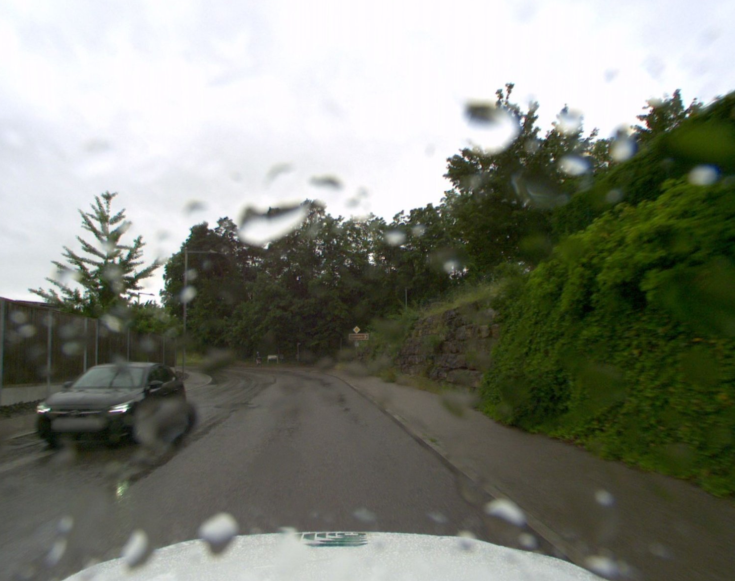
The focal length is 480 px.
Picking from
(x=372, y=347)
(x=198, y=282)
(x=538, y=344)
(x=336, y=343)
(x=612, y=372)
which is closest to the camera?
(x=612, y=372)

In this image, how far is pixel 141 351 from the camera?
24.0m

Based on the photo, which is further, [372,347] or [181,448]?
[372,347]

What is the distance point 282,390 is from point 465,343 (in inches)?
325

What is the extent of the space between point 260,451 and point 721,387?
594 centimetres

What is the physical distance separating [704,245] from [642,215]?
5.50 feet

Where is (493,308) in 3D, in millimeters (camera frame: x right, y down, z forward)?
(3258, 516, 13160)

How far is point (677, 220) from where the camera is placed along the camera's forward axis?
639 cm

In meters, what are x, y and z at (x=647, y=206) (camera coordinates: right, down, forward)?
(3.81, -1.10, 7.27)

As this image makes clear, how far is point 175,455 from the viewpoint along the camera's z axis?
691 cm

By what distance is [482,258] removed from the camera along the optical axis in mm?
26008

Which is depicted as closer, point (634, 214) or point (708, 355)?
point (708, 355)

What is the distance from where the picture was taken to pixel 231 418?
11.4m

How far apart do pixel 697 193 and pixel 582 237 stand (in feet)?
8.72

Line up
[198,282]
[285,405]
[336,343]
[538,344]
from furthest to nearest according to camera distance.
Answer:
[198,282], [336,343], [285,405], [538,344]

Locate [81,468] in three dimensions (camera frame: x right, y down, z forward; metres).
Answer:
(-5.05, 3.06, 7.67)

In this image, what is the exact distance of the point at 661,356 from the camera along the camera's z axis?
21.4 ft

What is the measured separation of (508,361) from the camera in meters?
11.1

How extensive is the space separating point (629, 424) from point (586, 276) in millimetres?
2494

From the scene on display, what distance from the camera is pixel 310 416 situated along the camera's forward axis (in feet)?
38.4

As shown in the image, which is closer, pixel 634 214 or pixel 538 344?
pixel 634 214

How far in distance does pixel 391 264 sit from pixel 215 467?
55326 millimetres

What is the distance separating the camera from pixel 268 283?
57.4m
